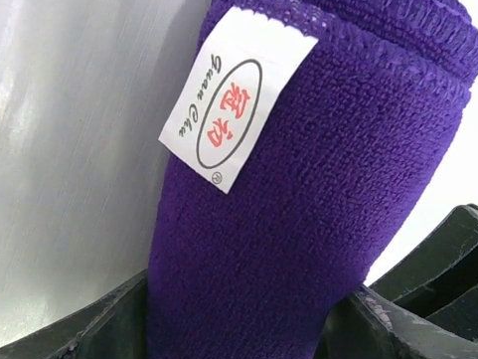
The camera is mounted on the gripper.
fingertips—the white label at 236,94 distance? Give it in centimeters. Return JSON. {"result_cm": 7}
